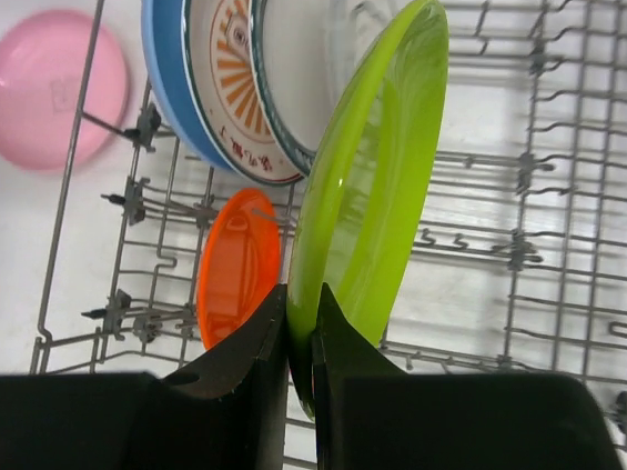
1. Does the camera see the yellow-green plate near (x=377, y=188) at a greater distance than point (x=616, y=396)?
No
